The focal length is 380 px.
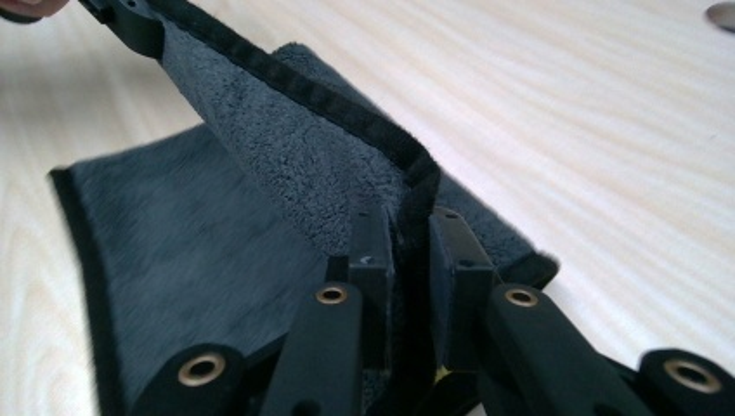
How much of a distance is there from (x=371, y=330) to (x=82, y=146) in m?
0.245

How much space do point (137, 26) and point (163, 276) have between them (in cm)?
10.7

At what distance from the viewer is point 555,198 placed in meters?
0.185

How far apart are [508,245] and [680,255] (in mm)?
77

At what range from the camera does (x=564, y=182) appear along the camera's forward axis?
19.0cm

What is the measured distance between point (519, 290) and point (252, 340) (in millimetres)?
106

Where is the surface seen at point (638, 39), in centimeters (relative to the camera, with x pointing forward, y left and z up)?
(25.7, -18.7, 11.6)

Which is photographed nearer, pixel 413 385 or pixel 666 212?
pixel 413 385

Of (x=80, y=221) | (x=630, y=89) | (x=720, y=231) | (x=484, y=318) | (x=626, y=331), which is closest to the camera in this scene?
(x=484, y=318)

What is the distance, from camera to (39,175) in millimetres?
219

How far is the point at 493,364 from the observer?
6.4 cm

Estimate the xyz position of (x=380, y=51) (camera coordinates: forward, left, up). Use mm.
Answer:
(268, -10, 111)

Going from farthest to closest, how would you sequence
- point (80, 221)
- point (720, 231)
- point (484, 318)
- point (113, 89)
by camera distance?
1. point (113, 89)
2. point (80, 221)
3. point (720, 231)
4. point (484, 318)

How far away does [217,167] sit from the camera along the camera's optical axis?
0.208 meters

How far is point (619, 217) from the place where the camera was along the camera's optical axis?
0.177m

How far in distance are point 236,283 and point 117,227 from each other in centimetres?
7.7

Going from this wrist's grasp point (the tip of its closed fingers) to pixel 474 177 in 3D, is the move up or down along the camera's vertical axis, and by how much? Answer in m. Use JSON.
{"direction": "up", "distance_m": 0.022}

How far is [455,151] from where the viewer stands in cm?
20.8

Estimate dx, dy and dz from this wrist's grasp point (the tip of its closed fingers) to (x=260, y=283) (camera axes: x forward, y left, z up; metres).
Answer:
(0.053, 0.055, -0.027)

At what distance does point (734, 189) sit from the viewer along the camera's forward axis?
0.596 feet

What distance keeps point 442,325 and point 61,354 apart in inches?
6.60

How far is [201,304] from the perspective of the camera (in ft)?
0.535

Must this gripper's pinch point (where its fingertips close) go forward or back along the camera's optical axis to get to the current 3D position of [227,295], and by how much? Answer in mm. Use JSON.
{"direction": "forward", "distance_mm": 52}

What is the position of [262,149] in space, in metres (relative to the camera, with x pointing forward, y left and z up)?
(0.117, 0.032, 0.018)

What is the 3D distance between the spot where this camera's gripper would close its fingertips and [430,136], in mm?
117

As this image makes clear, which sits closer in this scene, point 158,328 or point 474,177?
point 158,328

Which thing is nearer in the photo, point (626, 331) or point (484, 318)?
point (484, 318)
